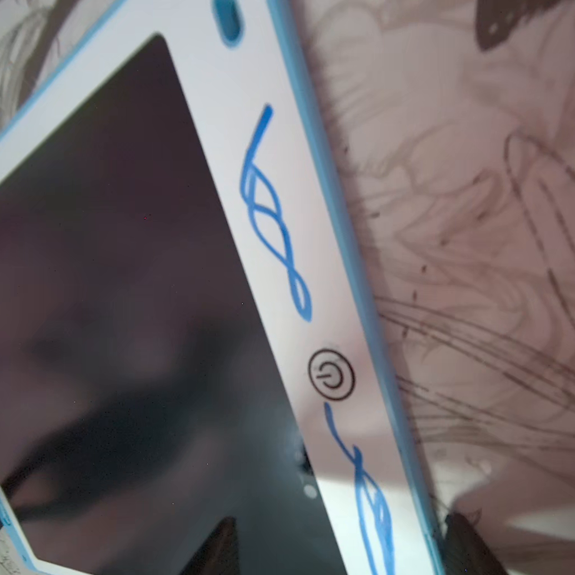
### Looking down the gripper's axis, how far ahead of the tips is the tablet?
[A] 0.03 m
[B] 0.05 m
[B]

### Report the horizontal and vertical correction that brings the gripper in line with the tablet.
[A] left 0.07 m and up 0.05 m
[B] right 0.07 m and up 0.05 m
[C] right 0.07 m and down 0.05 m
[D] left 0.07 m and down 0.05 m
[A]

